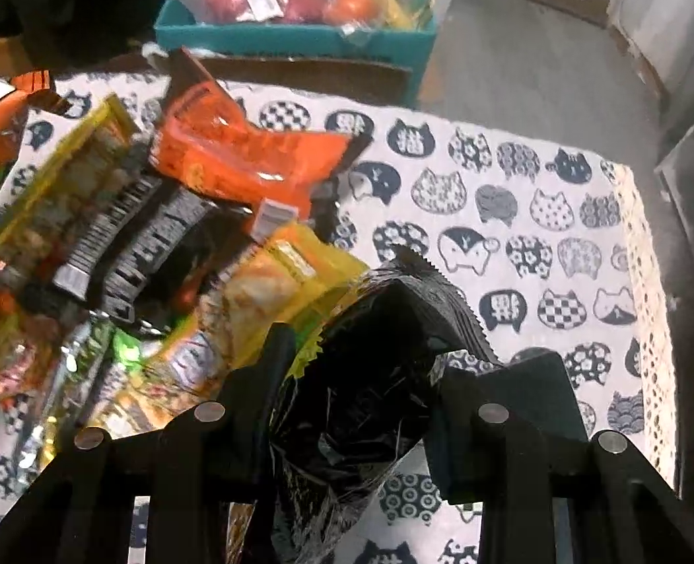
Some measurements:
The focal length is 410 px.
Length of the straight line joining the black snack bag at (356, 416) and the orange bag at (243, 152)?
17.8 cm
Camera-to-surface at (98, 338) range?
21.0 cm
farther from camera: the surface at (129, 10) or the black snack bag at (356, 416)?
the surface at (129, 10)
Is the yellow bag at (32, 244) more distant from the camera than 8 cm?
yes
camera to the orange bag at (243, 152) distance pls
22.2 cm
I want to know how far the surface at (442, 421) is from the camera.
8.3 cm
How far does the yellow bag at (32, 244) sit from the surface at (545, 215)?
38.2 cm
